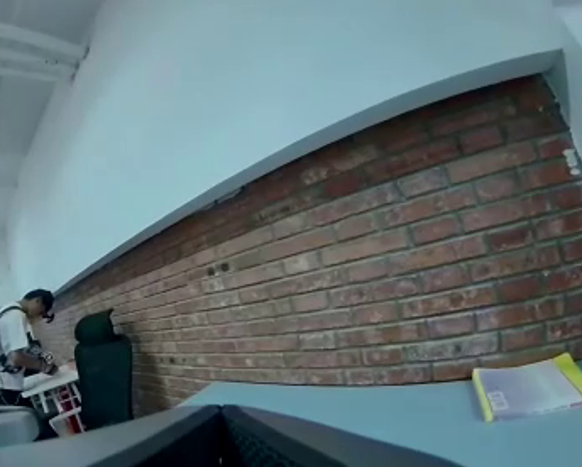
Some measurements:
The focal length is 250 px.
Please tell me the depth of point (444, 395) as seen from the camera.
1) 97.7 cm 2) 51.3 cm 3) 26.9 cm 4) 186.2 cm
2)
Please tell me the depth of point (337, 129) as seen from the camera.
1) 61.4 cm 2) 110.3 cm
1)
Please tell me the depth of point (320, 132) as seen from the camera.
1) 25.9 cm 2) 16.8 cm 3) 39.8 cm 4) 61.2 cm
4)
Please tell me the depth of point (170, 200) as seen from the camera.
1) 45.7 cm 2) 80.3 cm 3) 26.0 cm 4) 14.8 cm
2)
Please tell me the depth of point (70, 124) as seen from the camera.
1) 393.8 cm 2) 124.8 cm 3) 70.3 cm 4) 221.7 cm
2)
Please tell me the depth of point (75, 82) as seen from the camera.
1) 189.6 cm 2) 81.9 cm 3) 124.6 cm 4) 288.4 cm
3)
